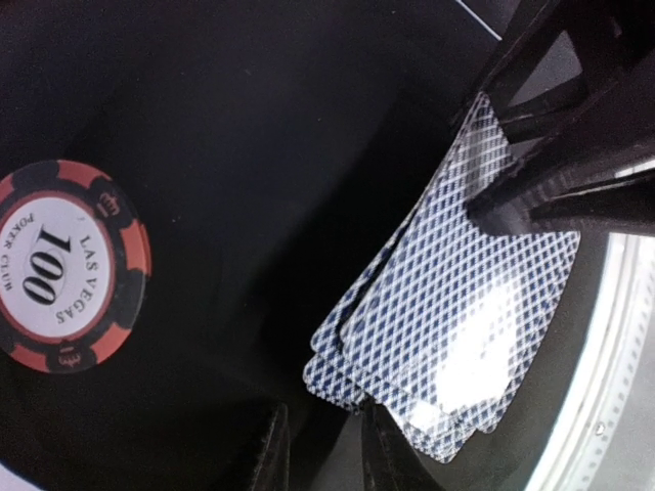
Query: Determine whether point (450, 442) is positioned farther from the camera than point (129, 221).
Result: yes
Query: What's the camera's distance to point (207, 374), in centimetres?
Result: about 8.8 centimetres
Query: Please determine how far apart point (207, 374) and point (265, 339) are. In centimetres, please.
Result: about 2.0 centimetres
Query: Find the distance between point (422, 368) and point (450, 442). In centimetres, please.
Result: about 3.0 centimetres
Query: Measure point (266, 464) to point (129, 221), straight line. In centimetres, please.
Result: about 5.7 centimetres
